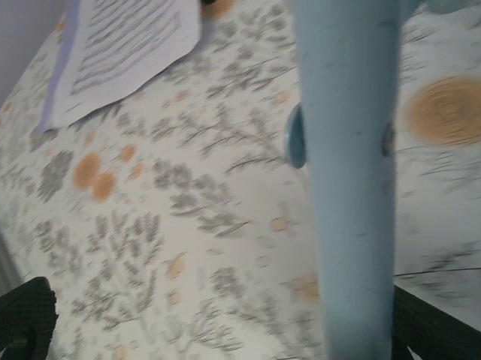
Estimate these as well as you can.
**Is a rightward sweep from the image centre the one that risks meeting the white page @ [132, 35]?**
no

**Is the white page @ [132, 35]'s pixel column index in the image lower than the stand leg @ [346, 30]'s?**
yes

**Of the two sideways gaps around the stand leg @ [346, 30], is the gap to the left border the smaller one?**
no

